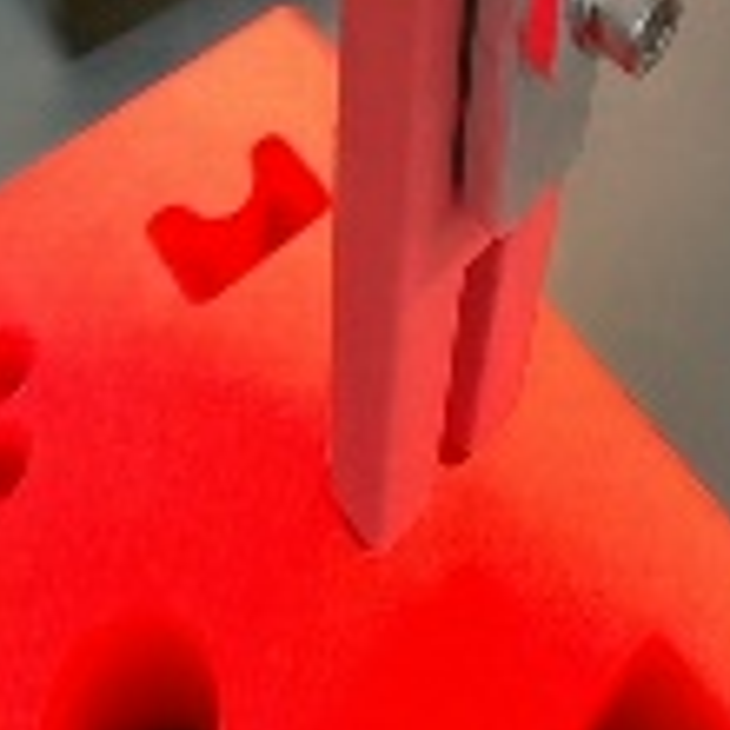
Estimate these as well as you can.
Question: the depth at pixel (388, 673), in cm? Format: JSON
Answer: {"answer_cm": 21.3}

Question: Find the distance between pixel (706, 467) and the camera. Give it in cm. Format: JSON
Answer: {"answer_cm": 29.6}

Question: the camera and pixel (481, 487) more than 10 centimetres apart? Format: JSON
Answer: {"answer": true}

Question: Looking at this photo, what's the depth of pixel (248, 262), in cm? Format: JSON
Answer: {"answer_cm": 27.9}

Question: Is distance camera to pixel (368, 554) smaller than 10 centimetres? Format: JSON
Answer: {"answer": false}

